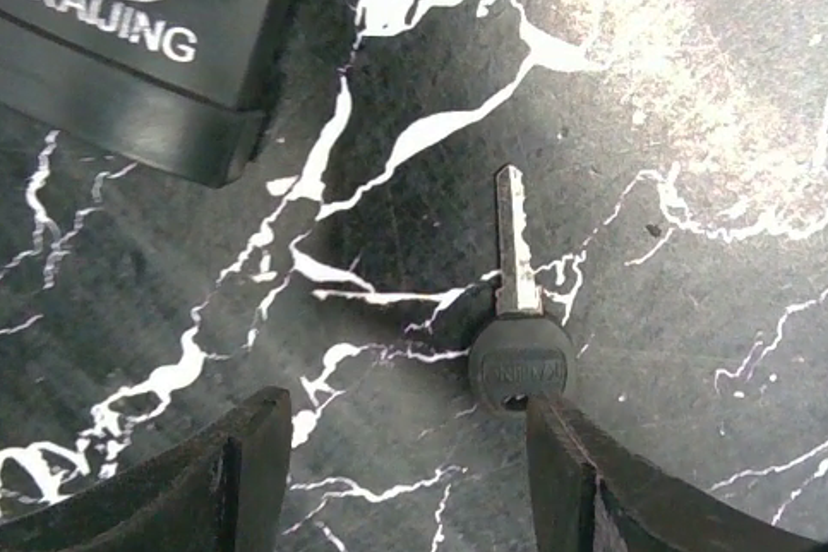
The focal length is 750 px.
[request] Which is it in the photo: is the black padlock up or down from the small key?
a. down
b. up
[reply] b
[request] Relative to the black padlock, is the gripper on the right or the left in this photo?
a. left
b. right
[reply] b
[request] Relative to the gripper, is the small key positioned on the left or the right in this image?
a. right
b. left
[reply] a
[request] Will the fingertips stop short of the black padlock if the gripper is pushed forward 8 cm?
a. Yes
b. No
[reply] b
